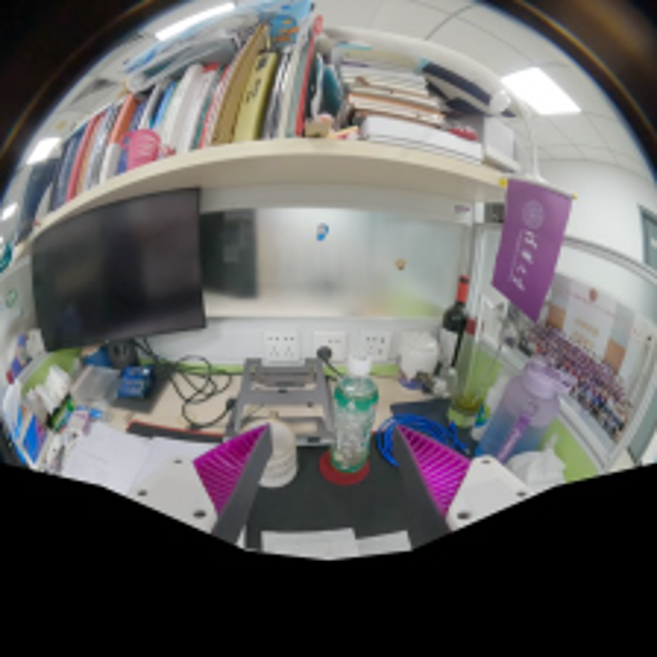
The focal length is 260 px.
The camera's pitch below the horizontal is 24°.
